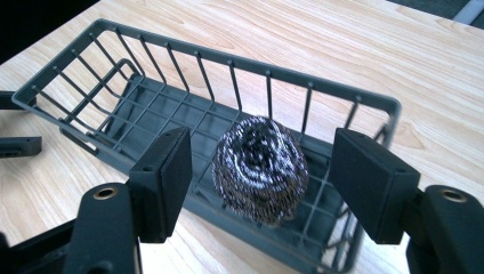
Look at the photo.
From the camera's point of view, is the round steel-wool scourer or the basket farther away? The basket.
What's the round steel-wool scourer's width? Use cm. 5.2 centimeters.
